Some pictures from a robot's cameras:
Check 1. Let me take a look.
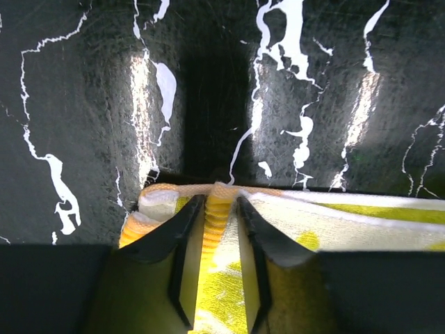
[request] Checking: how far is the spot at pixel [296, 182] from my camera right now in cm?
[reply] 14.9
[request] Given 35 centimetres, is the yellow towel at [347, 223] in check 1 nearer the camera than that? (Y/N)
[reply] Y
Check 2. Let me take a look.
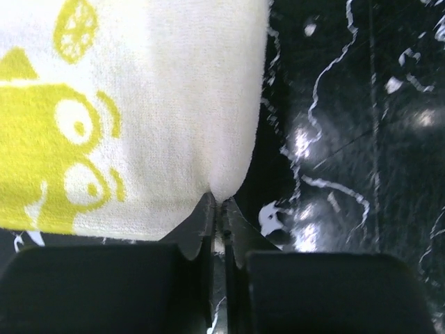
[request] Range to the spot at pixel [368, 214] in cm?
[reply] 14.3
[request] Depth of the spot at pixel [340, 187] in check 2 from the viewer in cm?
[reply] 14.3
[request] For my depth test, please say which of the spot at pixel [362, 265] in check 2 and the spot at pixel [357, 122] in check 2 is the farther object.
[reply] spot at pixel [357, 122] in check 2
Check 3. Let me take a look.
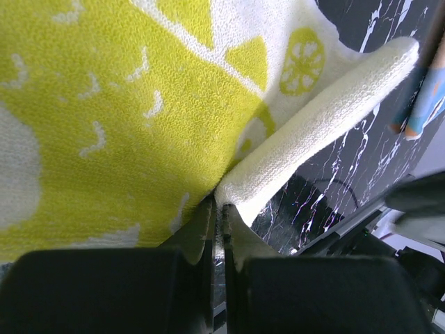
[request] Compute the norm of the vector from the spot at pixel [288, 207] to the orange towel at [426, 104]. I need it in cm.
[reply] 24.2
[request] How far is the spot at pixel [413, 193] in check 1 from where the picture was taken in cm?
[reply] 15.7
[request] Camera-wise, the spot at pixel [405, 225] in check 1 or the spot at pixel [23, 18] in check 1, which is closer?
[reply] spot at pixel [23, 18] in check 1
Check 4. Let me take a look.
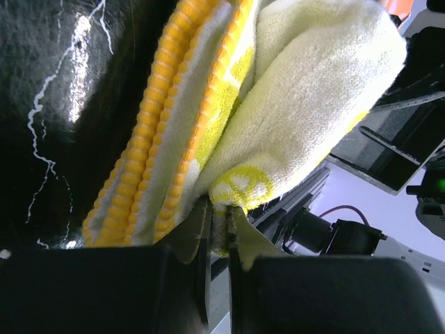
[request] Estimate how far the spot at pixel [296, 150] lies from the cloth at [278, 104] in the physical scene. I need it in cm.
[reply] 2.2
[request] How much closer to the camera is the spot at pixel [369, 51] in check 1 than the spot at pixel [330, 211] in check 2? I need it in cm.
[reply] 2.7
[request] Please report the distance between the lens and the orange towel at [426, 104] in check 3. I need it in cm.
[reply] 33.2
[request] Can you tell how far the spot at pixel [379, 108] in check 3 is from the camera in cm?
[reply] 27.3
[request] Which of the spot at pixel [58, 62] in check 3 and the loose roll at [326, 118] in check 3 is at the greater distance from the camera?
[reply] loose roll at [326, 118] in check 3
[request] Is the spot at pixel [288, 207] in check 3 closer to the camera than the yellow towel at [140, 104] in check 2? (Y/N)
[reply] N
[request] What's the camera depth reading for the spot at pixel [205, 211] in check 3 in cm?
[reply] 11.8
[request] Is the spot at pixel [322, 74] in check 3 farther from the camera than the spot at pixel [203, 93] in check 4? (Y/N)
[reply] Y
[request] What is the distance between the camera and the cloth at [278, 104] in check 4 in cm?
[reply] 11.7
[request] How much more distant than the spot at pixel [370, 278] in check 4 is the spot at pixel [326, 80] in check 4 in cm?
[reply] 8.0
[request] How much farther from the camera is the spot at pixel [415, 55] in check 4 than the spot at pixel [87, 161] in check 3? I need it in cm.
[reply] 9.7
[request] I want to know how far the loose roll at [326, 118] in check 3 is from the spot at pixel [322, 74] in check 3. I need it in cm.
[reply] 2.9
